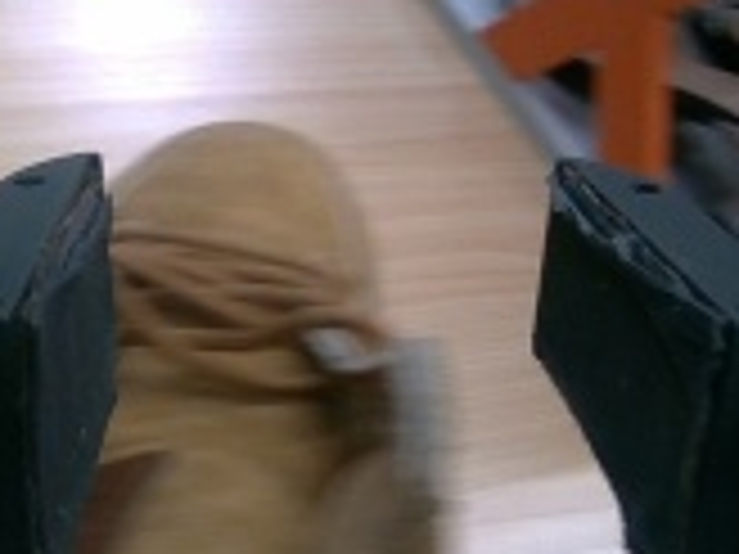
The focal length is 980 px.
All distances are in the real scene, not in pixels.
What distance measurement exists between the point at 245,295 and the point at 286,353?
0.020 meters

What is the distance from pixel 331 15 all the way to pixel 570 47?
121mm

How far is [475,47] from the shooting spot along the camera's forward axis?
0.470 m

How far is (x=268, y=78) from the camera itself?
1.397ft

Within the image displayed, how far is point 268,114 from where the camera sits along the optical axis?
16.08 inches

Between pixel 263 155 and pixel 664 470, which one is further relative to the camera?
pixel 263 155

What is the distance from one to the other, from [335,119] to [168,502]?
27.5 centimetres

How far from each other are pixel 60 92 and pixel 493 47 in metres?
0.199

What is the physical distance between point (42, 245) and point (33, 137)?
11.93 inches

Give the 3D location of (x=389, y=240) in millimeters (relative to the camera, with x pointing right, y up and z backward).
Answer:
(7, 14, -376)

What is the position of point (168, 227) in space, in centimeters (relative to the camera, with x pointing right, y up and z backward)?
(-5.2, 1.3, -24.6)

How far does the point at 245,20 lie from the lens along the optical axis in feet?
1.481

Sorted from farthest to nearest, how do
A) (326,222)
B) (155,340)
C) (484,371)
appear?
(484,371) → (326,222) → (155,340)

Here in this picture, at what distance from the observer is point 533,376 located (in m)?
0.351

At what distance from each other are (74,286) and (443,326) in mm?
274

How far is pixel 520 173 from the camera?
0.424 meters

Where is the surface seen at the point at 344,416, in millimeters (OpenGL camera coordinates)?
(-6, -28, -199)

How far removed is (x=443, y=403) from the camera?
0.332 meters

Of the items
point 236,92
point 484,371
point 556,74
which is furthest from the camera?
point 556,74

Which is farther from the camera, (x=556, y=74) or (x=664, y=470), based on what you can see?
(x=556, y=74)

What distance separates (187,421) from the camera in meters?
0.190

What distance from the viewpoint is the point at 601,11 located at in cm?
39.1

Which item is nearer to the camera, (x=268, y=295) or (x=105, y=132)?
(x=268, y=295)
